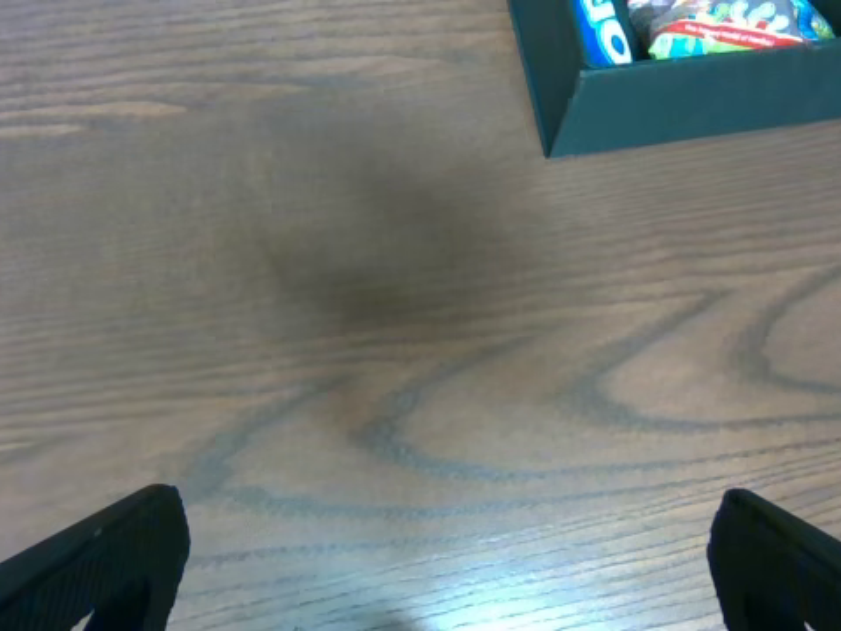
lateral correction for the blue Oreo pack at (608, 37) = right
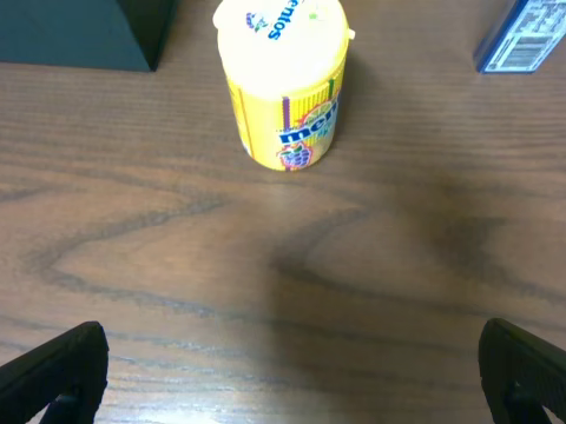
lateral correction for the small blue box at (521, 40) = right
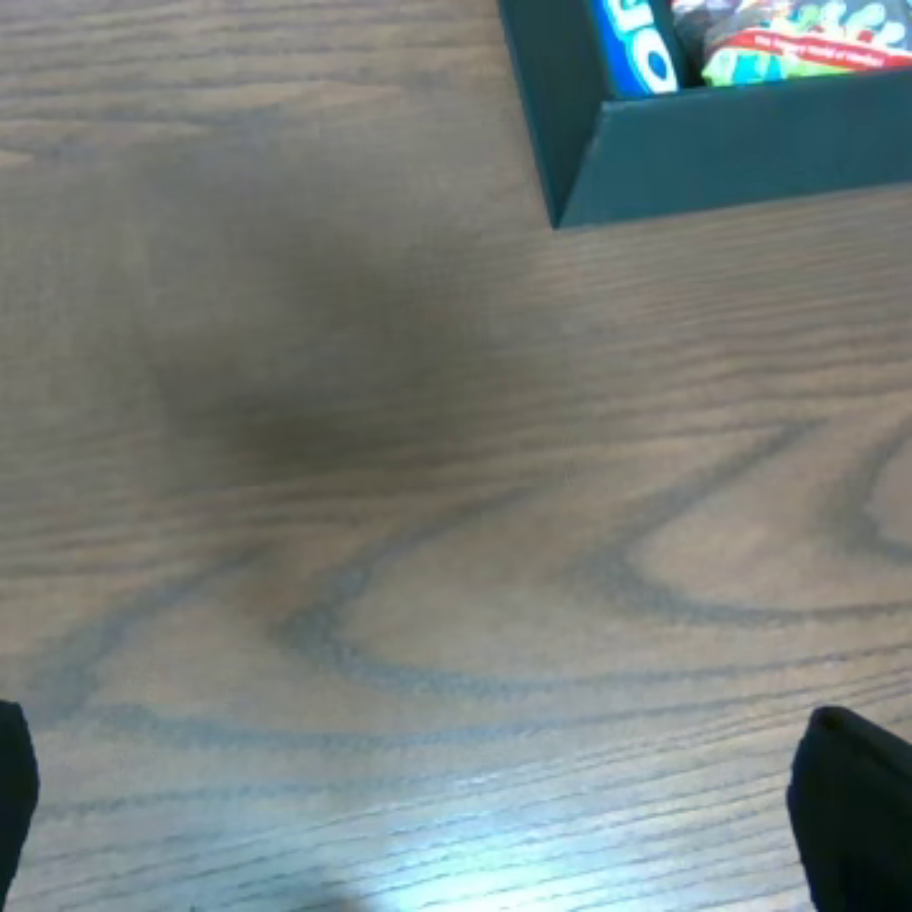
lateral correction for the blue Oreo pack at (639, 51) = right
